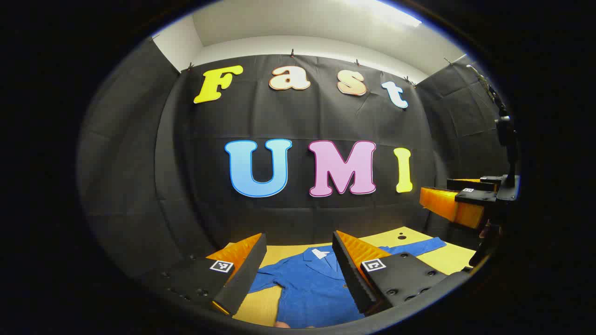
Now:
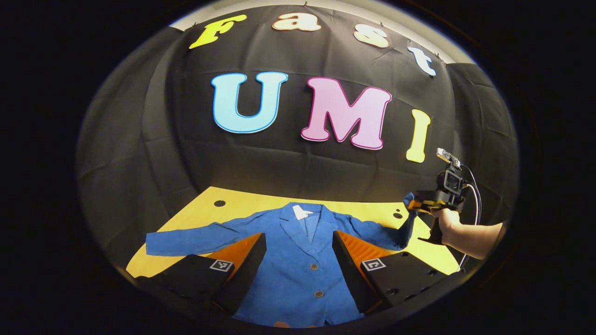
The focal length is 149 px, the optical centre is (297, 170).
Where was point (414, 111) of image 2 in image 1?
[396, 150]
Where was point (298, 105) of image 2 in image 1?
[303, 167]
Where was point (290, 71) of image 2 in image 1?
[292, 137]
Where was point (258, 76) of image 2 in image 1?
[267, 144]
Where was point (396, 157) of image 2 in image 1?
[388, 193]
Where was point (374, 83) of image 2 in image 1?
[360, 136]
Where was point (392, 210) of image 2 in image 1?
[396, 235]
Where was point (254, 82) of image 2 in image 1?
[265, 150]
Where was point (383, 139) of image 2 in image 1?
[375, 182]
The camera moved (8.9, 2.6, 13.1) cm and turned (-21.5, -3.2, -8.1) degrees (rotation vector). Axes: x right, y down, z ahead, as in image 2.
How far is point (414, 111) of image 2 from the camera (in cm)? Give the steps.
Match in image 1: (396, 150)
Lens distortion: too large to triangulate
Depth by eye ≈ 50.5 cm
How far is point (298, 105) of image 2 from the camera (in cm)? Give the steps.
Match in image 1: (303, 167)
Lens distortion: too large to triangulate
Depth by eye ≈ 54.9 cm
